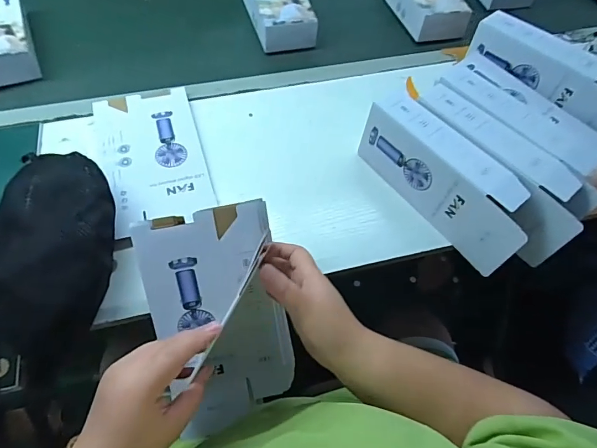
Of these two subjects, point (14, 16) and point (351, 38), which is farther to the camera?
point (351, 38)

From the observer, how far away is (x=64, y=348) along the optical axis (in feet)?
1.57

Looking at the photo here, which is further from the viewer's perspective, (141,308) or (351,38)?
(351,38)

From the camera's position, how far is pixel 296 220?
1.855 feet

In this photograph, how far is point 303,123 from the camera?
64.5cm

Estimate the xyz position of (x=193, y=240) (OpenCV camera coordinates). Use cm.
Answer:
(-12.1, 1.9, 46.5)

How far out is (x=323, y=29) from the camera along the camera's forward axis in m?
1.00

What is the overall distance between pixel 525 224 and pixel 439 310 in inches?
32.43

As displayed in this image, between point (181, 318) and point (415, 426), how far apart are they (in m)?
0.29

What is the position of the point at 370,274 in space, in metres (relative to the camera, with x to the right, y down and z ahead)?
(0.219, 0.154, 1.230)

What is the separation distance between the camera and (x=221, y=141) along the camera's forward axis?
0.62m

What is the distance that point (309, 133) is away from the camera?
63.5 centimetres

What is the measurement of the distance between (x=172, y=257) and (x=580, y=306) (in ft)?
2.22

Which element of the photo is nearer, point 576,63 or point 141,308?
point 141,308

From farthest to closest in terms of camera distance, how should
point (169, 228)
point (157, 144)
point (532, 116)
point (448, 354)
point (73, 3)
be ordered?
point (73, 3)
point (448, 354)
point (157, 144)
point (532, 116)
point (169, 228)

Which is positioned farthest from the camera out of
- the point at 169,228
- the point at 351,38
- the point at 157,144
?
the point at 351,38

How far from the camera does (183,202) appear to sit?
55.9 cm

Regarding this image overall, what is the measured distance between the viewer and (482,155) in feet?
1.61

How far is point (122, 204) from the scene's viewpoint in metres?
0.55

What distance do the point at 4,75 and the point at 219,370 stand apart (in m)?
0.60

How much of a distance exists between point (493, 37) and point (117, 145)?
1.940 ft

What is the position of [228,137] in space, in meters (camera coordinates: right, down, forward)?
(-0.108, -0.133, 0.623)

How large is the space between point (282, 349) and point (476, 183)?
313 millimetres
